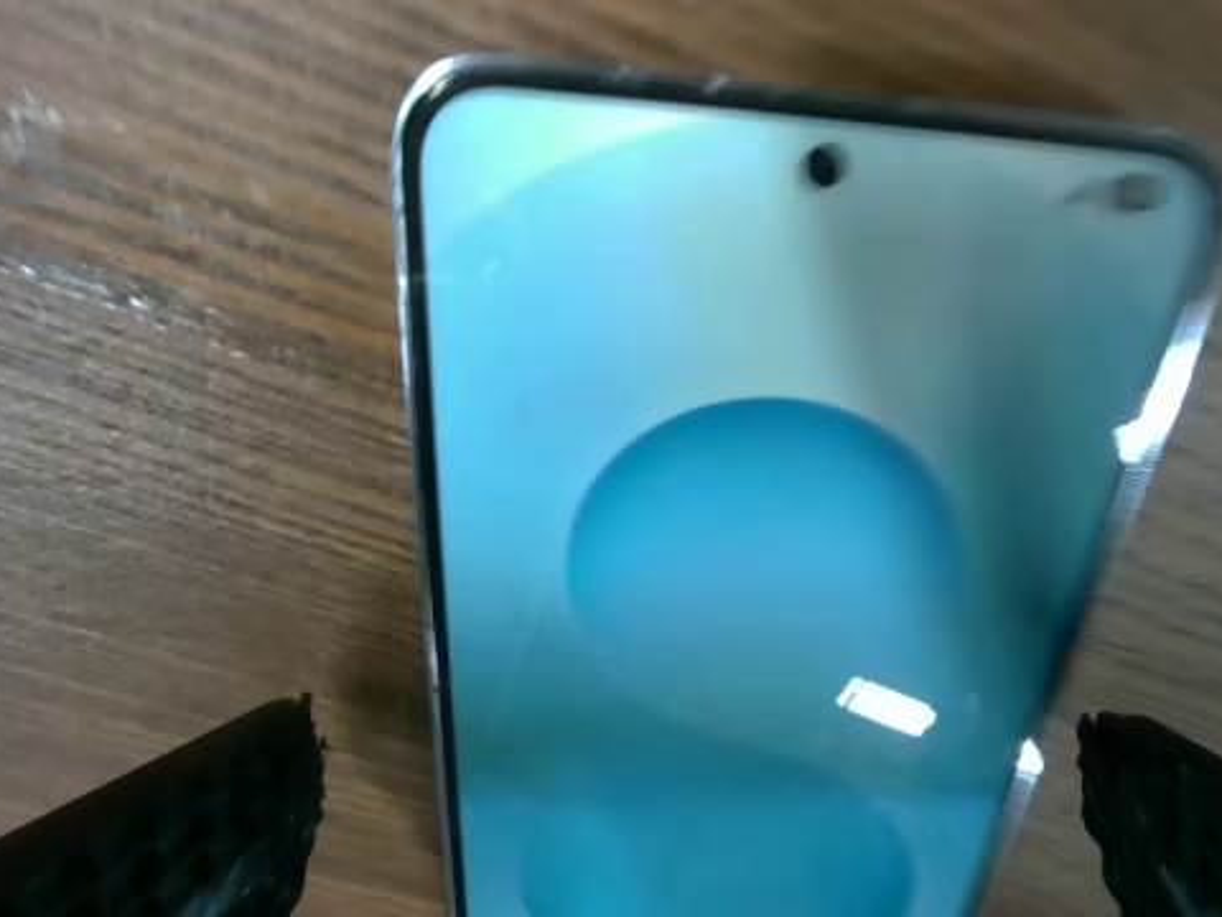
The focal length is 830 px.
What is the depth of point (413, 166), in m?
0.075
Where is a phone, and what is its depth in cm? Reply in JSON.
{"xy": [805, 319], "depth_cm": 7.9}
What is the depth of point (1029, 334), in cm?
8.1
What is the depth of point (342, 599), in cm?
9.7
